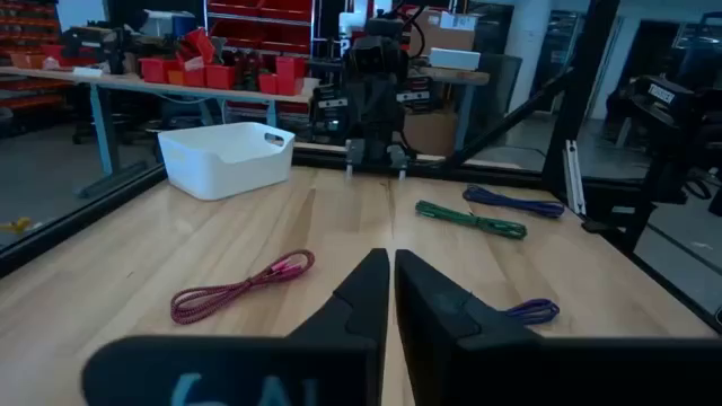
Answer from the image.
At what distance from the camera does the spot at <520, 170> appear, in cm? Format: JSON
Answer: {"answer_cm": 82.3}
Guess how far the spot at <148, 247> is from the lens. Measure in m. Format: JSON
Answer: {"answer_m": 0.431}
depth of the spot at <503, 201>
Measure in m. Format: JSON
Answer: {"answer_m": 0.664}
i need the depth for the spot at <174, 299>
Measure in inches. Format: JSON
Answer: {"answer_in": 13.3}
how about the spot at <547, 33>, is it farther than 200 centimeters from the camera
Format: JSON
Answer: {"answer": true}
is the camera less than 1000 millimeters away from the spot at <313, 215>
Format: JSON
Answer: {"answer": true}
